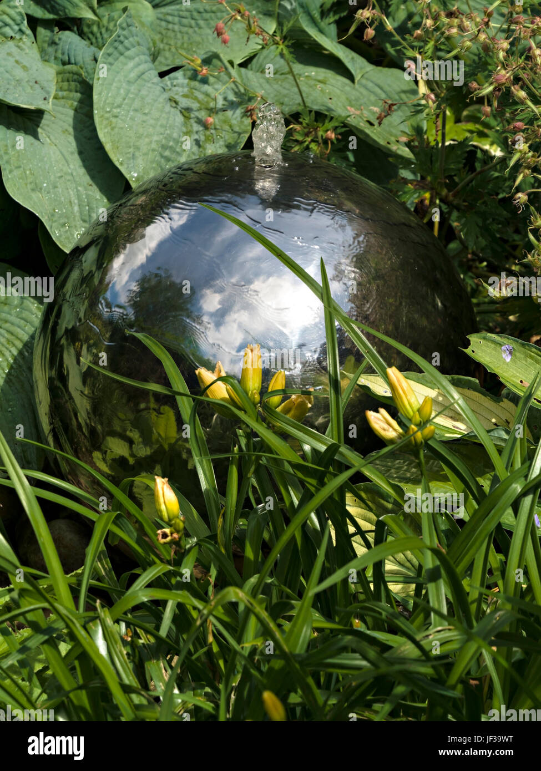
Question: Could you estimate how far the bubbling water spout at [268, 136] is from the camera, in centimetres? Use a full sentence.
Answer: The bubbling water spout at [268, 136] has a depth from the camera of 120.9 cm.

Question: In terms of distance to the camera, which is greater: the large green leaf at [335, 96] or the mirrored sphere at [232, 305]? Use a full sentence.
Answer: Comparing the large green leaf at [335, 96] with the mirrored sphere at [232, 305], the object at greater depth is the large green leaf.

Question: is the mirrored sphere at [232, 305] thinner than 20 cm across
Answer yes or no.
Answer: no

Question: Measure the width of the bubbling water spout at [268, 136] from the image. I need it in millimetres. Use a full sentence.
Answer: The width of the bubbling water spout at [268, 136] is 35 mm.

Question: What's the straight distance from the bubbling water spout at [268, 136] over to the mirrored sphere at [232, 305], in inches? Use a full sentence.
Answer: The distance from the bubbling water spout at [268, 136] to the mirrored sphere at [232, 305] is 9.0 in.

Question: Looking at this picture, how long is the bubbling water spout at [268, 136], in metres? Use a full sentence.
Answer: From one end to the other, the bubbling water spout at [268, 136] is roughly 0.069 m.

